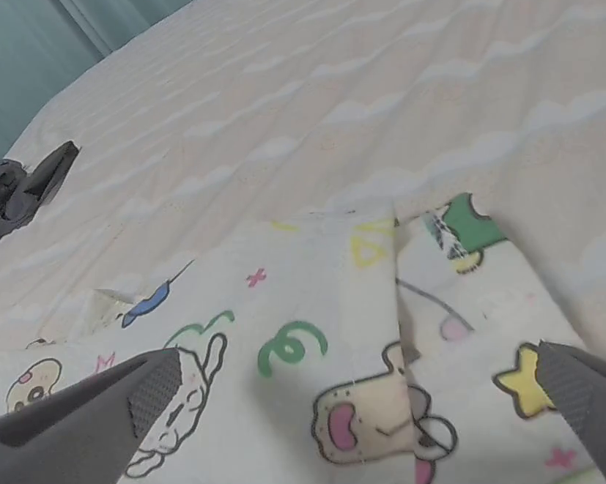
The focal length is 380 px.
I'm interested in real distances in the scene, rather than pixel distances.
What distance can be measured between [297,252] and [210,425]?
0.211ft

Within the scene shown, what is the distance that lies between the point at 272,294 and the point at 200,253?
119mm

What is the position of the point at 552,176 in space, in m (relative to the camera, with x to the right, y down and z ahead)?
(0.107, -0.025, 0.140)

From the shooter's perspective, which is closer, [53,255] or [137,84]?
[53,255]

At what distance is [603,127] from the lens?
13.6 cm

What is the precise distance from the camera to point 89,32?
4.481 feet

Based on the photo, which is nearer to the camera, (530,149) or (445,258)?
(445,258)

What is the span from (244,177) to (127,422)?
0.198 meters

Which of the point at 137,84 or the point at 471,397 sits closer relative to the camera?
the point at 471,397

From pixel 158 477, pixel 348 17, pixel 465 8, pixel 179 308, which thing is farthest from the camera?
pixel 348 17

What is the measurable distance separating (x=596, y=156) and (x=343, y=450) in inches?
5.95

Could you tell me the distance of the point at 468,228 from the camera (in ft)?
0.374

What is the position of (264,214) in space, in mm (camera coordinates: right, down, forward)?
(-23, -16, 224)

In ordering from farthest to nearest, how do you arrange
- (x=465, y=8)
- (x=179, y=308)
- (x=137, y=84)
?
(x=137, y=84), (x=465, y=8), (x=179, y=308)

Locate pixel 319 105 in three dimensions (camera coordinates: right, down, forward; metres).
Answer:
(0.011, -0.099, 0.265)

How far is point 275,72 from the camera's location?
0.339 metres

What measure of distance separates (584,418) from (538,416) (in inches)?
0.83

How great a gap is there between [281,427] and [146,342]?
0.230ft

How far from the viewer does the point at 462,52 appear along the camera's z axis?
0.705ft

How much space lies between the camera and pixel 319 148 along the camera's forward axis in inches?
9.22

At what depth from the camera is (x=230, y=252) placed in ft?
0.500

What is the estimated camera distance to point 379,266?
4.65 inches

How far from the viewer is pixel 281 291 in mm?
129
